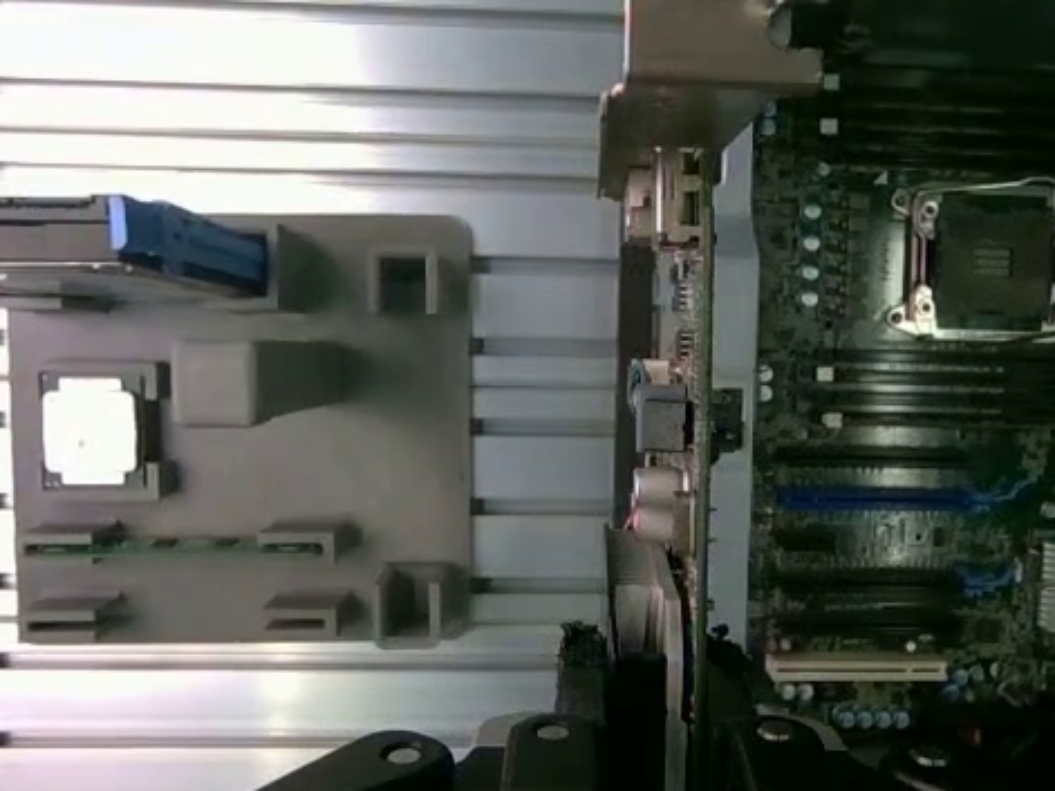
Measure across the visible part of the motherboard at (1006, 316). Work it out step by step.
Physical size ≈ 30.6 cm
Edge pixels: (979, 702), (1023, 79)
Size in the image = √((1023 - 979)² + (702 - 79)²) = 625 px
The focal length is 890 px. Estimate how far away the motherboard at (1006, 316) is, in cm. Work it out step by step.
Depth = focal length · physical size / size in the image = 890 · 30.6 / 625 = 43.6 cm
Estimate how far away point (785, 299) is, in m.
0.422
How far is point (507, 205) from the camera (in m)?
0.433
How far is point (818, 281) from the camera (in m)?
0.422
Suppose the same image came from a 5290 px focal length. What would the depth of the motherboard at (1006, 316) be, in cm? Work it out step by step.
Depth = focal length · physical size / size in the image = 5290 · 30.6 / 625 = 259.0 cm
